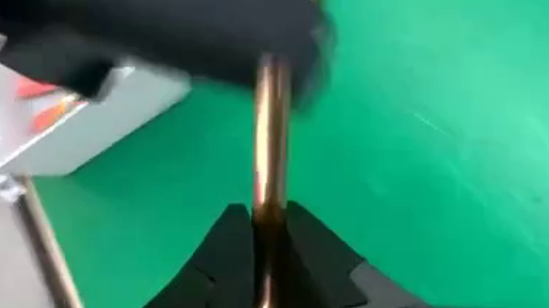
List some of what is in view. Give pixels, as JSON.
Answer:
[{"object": "slim gold utensil", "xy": [276, 99]}]

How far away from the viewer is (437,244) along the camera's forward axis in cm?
29.2

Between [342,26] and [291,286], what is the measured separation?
0.270 meters

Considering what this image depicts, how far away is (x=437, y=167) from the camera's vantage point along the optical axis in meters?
0.297

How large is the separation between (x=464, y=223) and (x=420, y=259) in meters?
0.032

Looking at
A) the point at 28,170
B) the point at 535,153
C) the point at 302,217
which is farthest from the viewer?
the point at 28,170

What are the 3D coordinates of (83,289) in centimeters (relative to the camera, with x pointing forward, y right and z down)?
(36.6, -15.5, 11.0)

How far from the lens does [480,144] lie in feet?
0.957

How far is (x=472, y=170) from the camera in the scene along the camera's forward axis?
0.955 feet

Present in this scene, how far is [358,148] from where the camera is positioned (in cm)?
31.3

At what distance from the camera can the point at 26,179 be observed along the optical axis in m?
0.400

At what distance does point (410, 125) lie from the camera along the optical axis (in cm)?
30.5

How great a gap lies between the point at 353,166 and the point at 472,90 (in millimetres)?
82

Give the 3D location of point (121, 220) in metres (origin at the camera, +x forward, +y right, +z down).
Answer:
(0.363, -0.122, 0.053)

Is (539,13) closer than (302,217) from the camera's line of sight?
No

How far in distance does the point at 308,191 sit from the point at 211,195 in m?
0.072

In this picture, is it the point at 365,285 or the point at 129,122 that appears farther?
the point at 129,122

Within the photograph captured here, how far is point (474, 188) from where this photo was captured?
290mm
